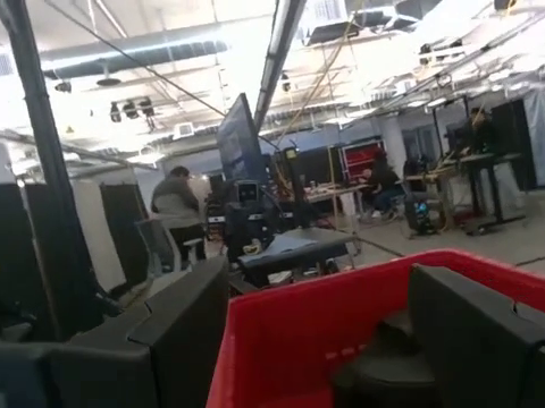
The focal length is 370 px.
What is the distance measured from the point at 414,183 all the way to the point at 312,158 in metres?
1.70

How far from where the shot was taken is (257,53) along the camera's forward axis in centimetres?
371.5

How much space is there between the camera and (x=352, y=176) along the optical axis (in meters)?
5.91

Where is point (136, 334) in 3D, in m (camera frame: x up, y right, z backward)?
(-0.022, -0.023, -0.062)

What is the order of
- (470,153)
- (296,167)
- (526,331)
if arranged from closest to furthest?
(526,331), (296,167), (470,153)

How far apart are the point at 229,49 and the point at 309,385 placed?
357.0cm

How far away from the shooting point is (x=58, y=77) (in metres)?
3.41

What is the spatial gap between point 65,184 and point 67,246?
13.1cm

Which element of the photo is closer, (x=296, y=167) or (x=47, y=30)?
(x=296, y=167)

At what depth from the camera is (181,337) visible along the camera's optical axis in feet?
0.23

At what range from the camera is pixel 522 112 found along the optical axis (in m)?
5.24

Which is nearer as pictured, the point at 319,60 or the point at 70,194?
the point at 70,194

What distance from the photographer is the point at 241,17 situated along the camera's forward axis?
142.68 inches

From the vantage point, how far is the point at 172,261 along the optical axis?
11.565ft

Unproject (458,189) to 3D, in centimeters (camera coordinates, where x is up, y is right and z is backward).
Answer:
(20.7, 270.3, -527.8)

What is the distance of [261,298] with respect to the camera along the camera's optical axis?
0.65 meters

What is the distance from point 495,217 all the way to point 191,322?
17.870 ft

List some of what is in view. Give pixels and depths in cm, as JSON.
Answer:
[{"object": "slide", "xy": [400, 363], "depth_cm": 56.7}]
